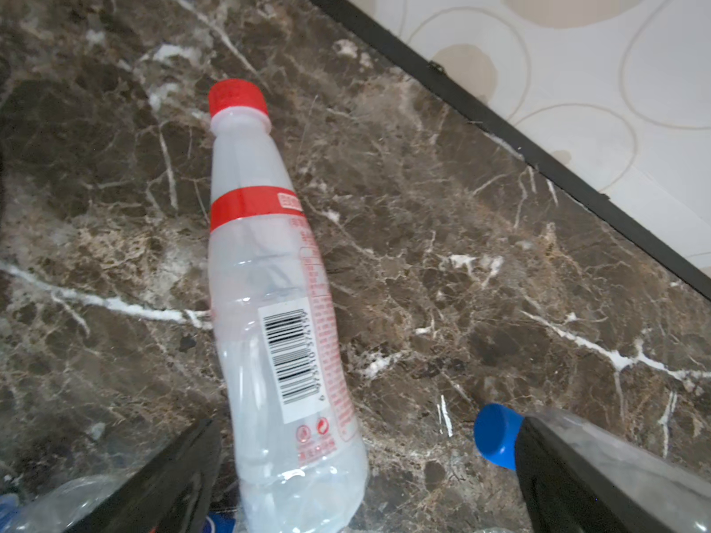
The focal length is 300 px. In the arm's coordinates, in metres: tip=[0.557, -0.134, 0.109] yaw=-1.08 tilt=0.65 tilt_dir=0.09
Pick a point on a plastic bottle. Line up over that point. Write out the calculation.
Plastic bottle: pixel (302, 465)
Going straight down, the gripper lands at: (336, 400)
Error right in the picture: about -0.016 m
Error up in the picture: about -0.021 m
Picture right, in the arm's axes = (cos(yaw), sin(yaw)) = (cos(-1.08), sin(-1.08)) = (0.471, -0.882)
Picture up, in the arm's axes = (-sin(yaw), cos(yaw)) = (0.882, 0.471)
Move = error right * picture right + error up * picture up = -0.016 * (0.471, -0.882) + (-0.021) * (0.882, 0.471) = (-0.026, 0.004) m
Target = tip + move = (0.557, -0.134) + (-0.026, 0.004) = (0.531, -0.130) m
Length of the move = sqrt((-0.026)^2 + 0.004^2) = 0.026 m
Already lined up (within 0.02 m)? 0.026 >= 0.02, so no
